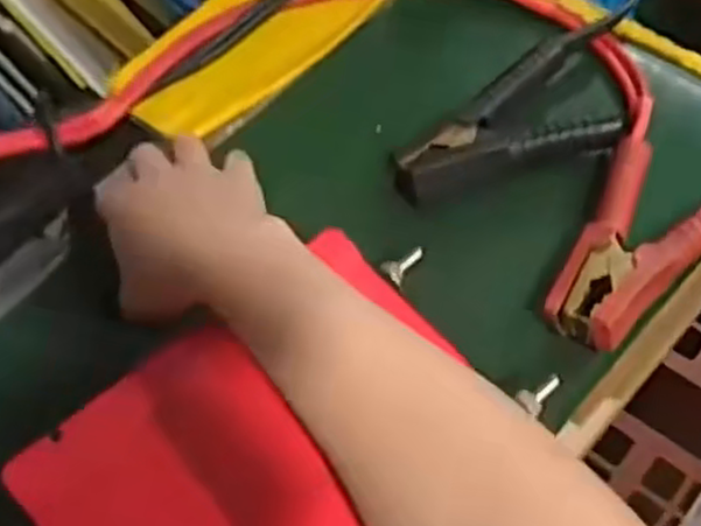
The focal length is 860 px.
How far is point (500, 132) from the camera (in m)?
0.538
